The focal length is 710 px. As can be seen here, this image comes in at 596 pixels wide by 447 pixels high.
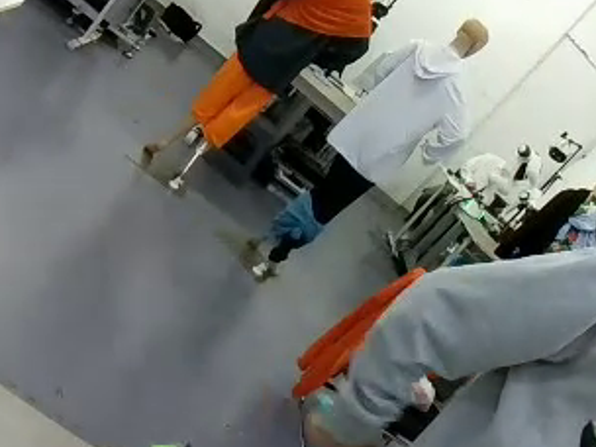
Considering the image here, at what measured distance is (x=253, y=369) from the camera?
2994mm

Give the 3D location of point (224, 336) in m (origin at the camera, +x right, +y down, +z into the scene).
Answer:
(-0.322, 0.489, 3.065)

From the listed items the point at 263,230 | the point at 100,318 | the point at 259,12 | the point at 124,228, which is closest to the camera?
the point at 100,318

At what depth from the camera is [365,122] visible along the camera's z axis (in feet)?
11.358

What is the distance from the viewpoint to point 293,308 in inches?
148.10

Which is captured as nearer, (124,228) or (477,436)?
(477,436)

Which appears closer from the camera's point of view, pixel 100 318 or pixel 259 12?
pixel 100 318

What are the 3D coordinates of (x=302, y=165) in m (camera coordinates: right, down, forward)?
(0.035, -0.437, 5.370)

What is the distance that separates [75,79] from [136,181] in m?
0.909

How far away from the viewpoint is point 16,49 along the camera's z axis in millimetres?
3739

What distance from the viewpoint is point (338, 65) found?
12.823ft

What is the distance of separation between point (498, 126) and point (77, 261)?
463.2 cm

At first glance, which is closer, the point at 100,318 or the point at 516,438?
the point at 516,438

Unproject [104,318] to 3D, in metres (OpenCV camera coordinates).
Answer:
(-0.717, 0.349, 2.561)

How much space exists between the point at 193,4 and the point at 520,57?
2993 millimetres

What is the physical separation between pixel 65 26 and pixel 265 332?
8.789 feet

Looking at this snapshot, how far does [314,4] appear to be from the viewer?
3.400 meters

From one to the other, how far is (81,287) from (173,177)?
4.509 ft

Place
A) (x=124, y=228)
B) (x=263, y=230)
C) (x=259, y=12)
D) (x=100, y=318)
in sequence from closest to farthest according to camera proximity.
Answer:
(x=100, y=318) → (x=124, y=228) → (x=259, y=12) → (x=263, y=230)

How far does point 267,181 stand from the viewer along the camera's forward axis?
4.974m

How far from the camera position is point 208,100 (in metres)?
3.793

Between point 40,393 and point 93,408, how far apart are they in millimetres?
187

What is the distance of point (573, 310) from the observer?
76.8cm
